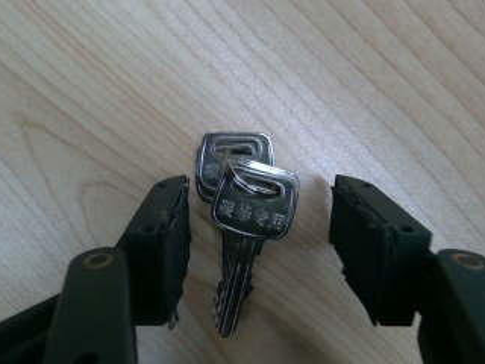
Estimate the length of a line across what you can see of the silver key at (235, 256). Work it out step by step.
Actual span ≈ 5.2 cm
Opposite edges: (213, 318), (269, 165)
Span in pixels = sqrt((269 - 213)^2 + (318 - 165)^2) = 163 px
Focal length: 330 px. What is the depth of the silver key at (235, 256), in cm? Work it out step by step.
Distance = focal length * actual span / span in pixels = 330 * 5.2 / 163 = 10.5 cm
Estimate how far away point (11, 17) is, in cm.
10.7
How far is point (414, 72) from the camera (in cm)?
11.3
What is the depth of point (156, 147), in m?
0.11
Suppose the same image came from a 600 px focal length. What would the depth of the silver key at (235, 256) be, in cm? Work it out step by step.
Distance = focal length * actual span / span in pixels = 600 * 5.2 / 163 = 19.1 cm
